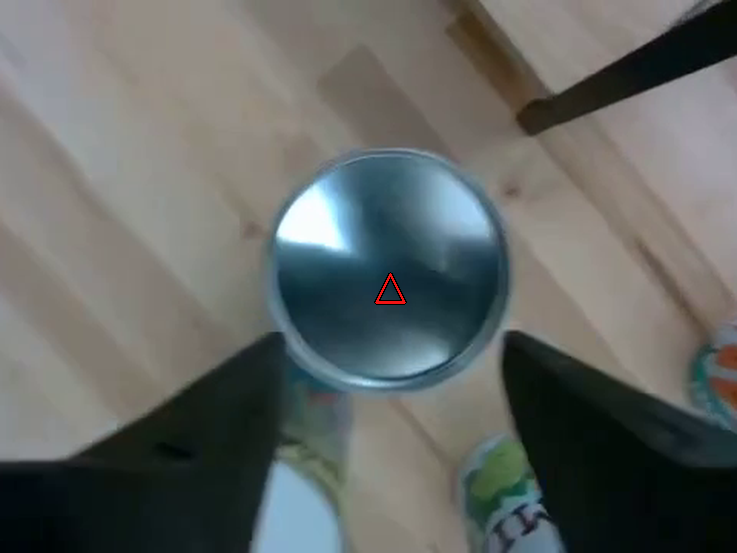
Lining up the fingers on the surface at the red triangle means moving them 0.1 centimeters to the left and 0.1 centimeters up.
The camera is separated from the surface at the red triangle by 14.5 centimeters.
